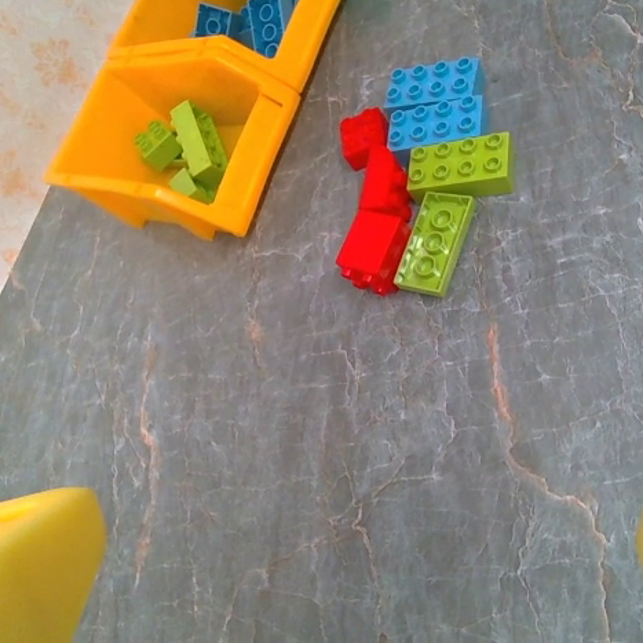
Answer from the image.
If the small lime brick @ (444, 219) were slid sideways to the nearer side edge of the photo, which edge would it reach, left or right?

Right

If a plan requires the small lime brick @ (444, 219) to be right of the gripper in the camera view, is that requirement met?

Yes

